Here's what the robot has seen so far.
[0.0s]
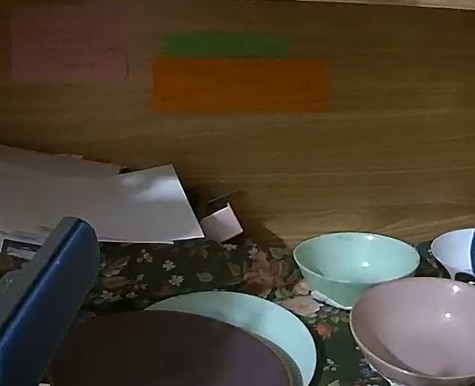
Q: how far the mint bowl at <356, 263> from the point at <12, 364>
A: 21.0 inches.
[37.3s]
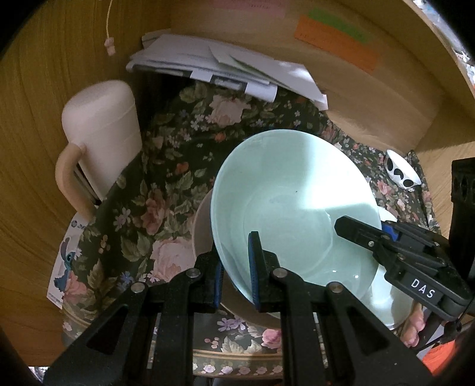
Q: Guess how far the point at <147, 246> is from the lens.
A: 7.6 inches.
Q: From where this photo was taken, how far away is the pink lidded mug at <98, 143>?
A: 4.8 inches.
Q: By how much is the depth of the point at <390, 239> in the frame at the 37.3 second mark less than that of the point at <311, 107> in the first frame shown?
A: 16.9 inches.
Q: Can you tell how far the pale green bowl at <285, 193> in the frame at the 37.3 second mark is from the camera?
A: 6.4 inches.
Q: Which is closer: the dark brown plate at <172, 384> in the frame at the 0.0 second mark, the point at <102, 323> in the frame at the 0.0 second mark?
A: The dark brown plate at <172, 384> in the frame at the 0.0 second mark.
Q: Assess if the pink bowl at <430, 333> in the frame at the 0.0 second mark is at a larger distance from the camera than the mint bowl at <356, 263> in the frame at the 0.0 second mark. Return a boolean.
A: False
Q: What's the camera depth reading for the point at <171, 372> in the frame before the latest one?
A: 15.7 inches.
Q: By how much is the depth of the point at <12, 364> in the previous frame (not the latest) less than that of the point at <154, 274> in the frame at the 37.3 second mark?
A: 3.4 inches.
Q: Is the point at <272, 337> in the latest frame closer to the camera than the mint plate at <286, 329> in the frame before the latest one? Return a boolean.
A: True
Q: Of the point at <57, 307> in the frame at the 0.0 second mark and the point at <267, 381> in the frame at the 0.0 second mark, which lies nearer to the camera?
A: The point at <57, 307> in the frame at the 0.0 second mark.
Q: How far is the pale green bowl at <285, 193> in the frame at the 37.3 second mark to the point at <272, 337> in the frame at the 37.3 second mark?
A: 5.9 inches.
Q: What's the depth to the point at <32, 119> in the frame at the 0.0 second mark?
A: 20.1 inches.
